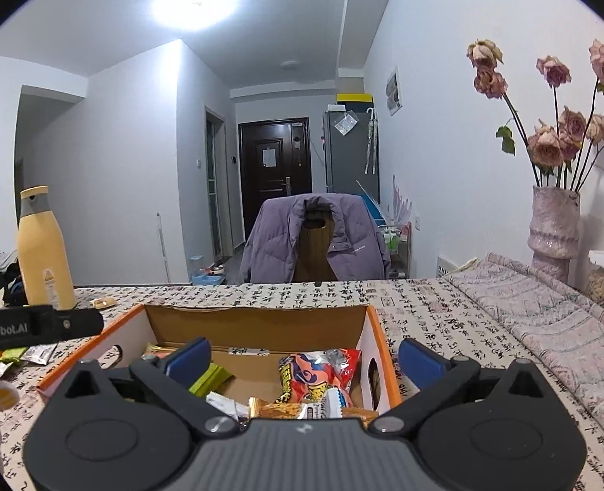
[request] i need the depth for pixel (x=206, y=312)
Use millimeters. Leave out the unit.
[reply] 366
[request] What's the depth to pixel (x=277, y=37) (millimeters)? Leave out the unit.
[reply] 2629
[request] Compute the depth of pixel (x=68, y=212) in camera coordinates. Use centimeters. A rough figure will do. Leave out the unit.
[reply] 260
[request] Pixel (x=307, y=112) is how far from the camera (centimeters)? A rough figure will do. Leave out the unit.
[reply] 439
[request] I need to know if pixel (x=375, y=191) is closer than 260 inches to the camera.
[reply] Yes
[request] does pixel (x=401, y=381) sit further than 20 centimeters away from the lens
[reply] Yes
